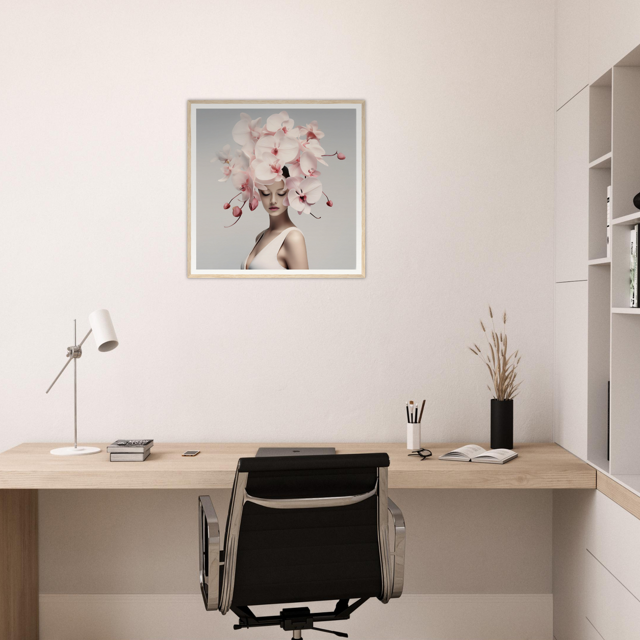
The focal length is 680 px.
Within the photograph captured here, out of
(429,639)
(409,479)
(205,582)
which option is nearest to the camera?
(205,582)

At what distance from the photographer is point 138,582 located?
2.97 meters

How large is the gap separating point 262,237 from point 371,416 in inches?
35.7

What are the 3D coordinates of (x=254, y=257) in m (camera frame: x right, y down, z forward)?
(-0.28, -0.27, 2.96)

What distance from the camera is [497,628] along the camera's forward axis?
114 inches

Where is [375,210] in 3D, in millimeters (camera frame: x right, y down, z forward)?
(241, -473, 2944)

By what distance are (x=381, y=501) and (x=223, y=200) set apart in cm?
157

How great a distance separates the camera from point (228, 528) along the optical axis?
1.92m

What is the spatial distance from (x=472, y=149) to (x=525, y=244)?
0.47 metres

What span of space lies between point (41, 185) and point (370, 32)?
61.6 inches

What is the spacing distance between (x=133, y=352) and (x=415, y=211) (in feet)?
4.49

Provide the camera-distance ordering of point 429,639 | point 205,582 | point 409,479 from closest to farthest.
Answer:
point 205,582 < point 409,479 < point 429,639

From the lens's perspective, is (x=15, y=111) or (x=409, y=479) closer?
(x=409, y=479)

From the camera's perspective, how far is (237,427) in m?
2.95

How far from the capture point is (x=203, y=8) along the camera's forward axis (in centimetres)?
295

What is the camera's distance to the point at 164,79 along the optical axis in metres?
2.96

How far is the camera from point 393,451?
2.73 metres

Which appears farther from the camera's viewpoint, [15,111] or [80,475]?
[15,111]

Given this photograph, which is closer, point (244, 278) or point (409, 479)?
point (409, 479)

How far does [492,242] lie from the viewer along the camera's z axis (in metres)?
2.93

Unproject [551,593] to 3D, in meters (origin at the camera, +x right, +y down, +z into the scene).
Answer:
(1.00, 1.19, 2.91)

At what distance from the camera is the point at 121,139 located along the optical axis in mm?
2968

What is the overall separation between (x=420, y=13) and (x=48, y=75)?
5.33 feet
